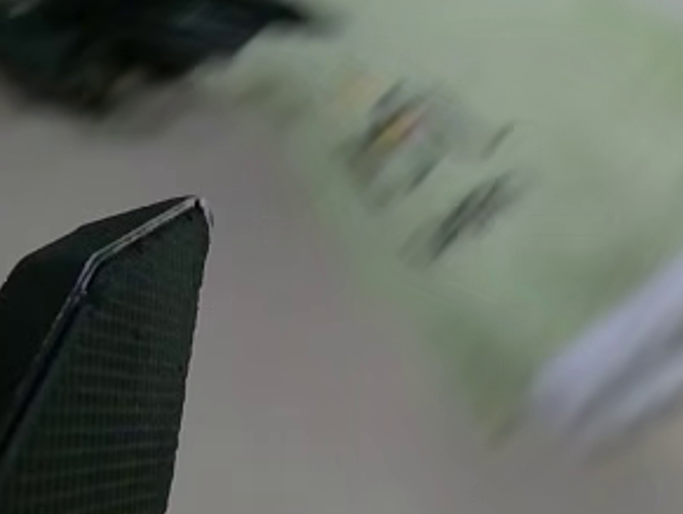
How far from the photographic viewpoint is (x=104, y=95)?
1.050 feet

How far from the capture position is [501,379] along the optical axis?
21.3 cm

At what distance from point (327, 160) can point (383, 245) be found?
42 mm

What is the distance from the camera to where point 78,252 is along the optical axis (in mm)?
79

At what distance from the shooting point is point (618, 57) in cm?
29.7

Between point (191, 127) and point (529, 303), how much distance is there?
134mm

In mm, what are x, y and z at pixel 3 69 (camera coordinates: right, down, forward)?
(-110, -62, 313)

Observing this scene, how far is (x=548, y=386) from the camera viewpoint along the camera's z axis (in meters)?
0.21

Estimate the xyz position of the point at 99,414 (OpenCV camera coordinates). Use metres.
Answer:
(-0.018, 0.012, 0.075)

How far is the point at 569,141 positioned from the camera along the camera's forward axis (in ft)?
0.88

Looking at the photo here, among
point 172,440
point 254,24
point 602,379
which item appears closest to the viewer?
point 172,440

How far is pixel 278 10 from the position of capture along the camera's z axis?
0.29m

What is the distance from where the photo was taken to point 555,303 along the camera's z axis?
0.731 feet

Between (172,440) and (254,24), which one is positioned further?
(254,24)

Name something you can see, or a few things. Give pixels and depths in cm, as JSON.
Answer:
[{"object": "towel", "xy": [576, 156], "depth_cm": 26.4}]

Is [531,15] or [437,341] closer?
[437,341]

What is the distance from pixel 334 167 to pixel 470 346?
0.08 m

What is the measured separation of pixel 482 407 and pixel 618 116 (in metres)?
0.11
